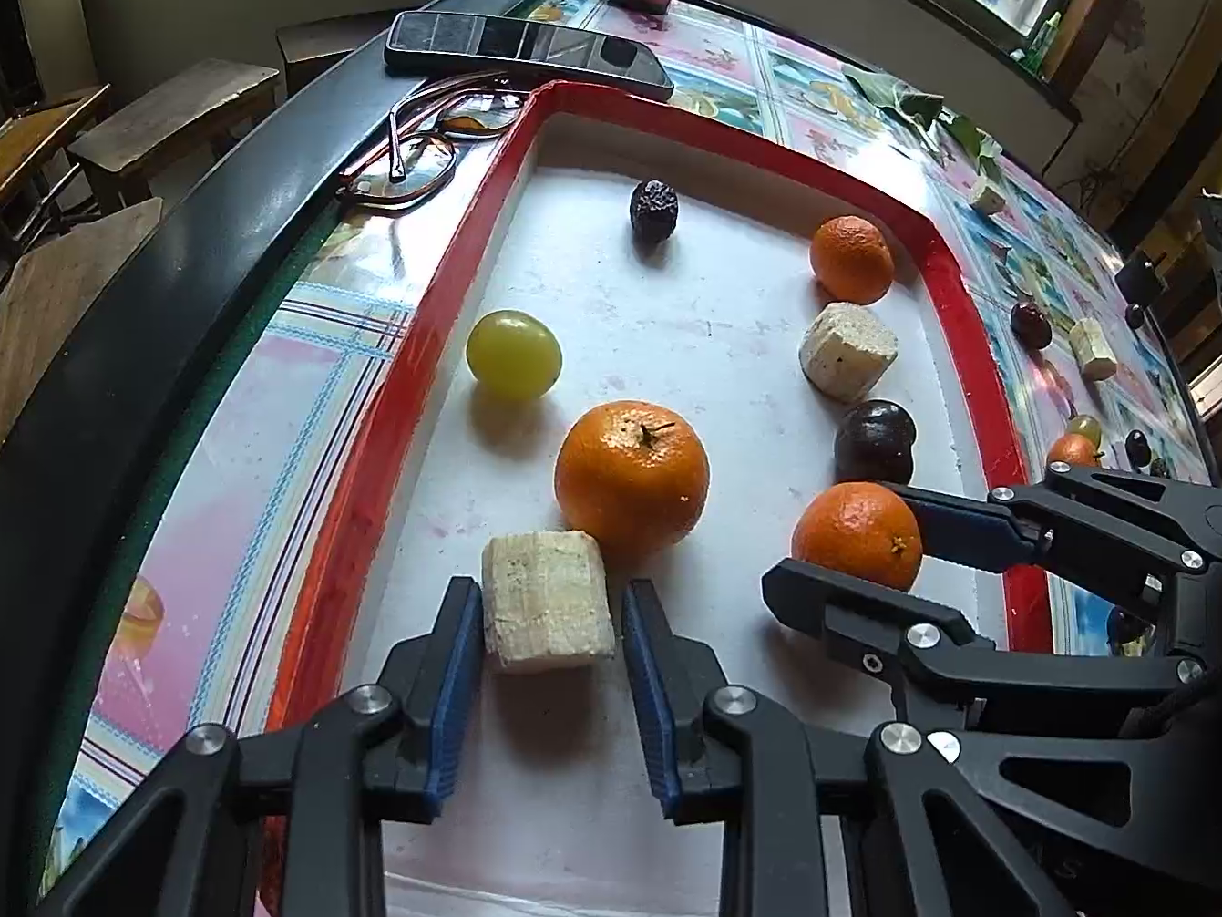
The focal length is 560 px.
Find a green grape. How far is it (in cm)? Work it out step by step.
Location: (513, 355)
Edges: (477, 321), (547, 391)
Size in the image = sqrt((547 - 477)^2 + (391 - 321)^2) = 99 px
Physical size ≈ 2.6 cm
Distance from the camera = focal length * physical size / size in the image = 560 * 2.6 / 99 = 14.7 cm
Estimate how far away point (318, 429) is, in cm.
14.6
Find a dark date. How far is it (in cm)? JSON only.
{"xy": [654, 204], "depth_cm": 18.8}
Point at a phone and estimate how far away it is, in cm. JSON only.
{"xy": [527, 52], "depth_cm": 25.8}
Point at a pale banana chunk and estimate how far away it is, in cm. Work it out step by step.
Location: (547, 601)
Edges: (539, 531), (553, 669)
Size in the image = sqrt((553 - 539)^2 + (669 - 531)^2) = 139 px
Physical size ≈ 2.7 cm
Distance from the camera = focal length * physical size / size in the image = 560 * 2.7 / 139 = 10.9 cm
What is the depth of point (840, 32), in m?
0.842
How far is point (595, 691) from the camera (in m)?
0.122
